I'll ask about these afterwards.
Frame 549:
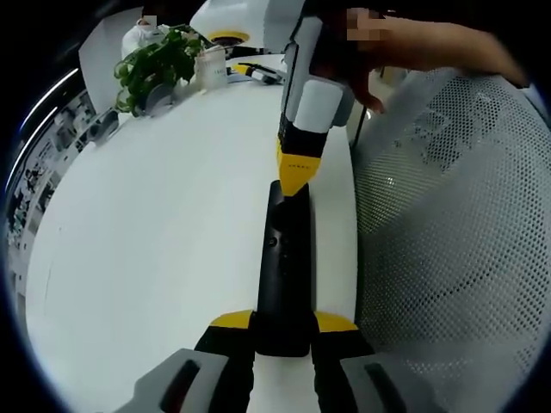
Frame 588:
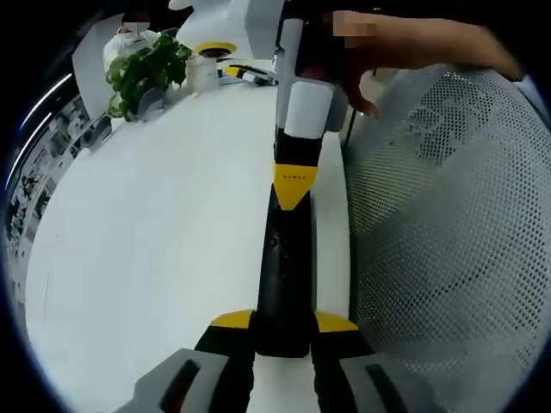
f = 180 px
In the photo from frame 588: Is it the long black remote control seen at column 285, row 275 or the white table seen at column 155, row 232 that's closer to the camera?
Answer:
the long black remote control
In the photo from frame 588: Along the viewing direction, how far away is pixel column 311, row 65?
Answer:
0.064 m
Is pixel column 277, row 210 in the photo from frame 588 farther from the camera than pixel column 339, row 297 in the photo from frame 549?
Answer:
yes
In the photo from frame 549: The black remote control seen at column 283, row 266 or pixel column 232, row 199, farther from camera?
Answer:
pixel column 232, row 199
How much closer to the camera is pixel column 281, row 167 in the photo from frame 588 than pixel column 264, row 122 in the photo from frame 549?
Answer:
0.156 m
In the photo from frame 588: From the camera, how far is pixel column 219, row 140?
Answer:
0.238 m
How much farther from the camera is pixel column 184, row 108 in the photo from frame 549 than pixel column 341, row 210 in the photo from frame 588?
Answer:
0.177 m
